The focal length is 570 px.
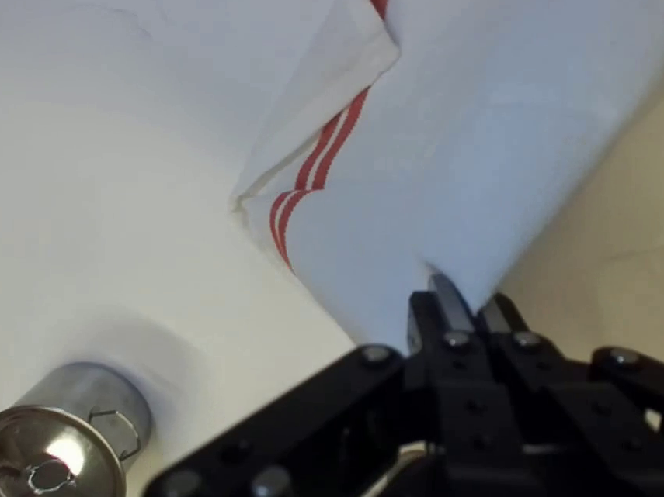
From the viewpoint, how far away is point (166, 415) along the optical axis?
42.4cm

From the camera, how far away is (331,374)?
114 millimetres

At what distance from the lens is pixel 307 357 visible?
1.289 feet

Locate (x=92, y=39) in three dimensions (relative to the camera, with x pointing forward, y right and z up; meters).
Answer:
(0.353, -0.145, 0.127)

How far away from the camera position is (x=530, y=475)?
0.080m

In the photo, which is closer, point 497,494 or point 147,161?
point 497,494

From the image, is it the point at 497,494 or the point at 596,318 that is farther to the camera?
the point at 596,318

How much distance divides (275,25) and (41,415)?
0.275 meters

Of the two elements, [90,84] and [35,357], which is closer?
[90,84]

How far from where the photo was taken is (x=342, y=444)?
112 millimetres

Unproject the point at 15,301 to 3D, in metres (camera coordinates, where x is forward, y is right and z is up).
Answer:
(0.410, -0.223, -0.038)

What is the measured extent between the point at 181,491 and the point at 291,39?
0.989 ft

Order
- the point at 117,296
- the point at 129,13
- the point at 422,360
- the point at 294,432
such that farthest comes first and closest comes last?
the point at 117,296 > the point at 129,13 > the point at 422,360 > the point at 294,432

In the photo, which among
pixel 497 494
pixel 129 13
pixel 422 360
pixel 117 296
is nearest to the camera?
pixel 497 494

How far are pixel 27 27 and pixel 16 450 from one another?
26.1 centimetres

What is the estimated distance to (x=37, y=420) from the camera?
0.354 m

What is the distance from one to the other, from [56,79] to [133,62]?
0.169 ft

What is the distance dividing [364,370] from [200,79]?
0.283m

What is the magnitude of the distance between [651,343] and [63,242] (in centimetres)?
40.3

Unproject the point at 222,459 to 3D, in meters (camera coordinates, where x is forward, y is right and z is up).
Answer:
(0.091, -0.017, -0.034)

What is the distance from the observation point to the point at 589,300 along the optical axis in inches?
14.53

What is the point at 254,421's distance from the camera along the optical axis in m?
0.100

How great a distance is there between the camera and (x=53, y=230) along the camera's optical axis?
39.1 cm
